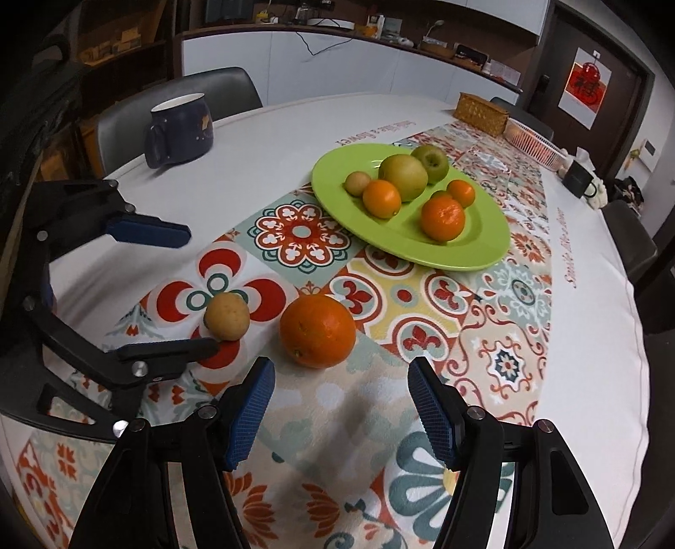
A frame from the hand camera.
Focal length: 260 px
To centre the dark blue mug at pixel (179, 134), which direction would be counterproductive to pan, left or right? -> right
Once the photo is flipped top to bottom, which side of the frame holds the green plate at pixel (481, 245), left or right? -> right
I want a half-size crop that excludes the part of the green plate at pixel (481, 245). Which half do I discard, right or left? -> right
After mirroring the image left-to-right, which would appear higher, the dark blue mug at pixel (179, 134) or the large orange at pixel (317, 330)? -> the dark blue mug
For an observer way out past the large orange at pixel (317, 330) and the dark blue mug at pixel (179, 134), facing the camera, which would be the foreground object, the dark blue mug at pixel (179, 134) or the large orange at pixel (317, 330)? -> the dark blue mug
Drawing a vertical divider line midway between the large orange at pixel (317, 330) and the dark blue mug at pixel (179, 134), which side of it is the dark blue mug at pixel (179, 134) on, right or left? -> left
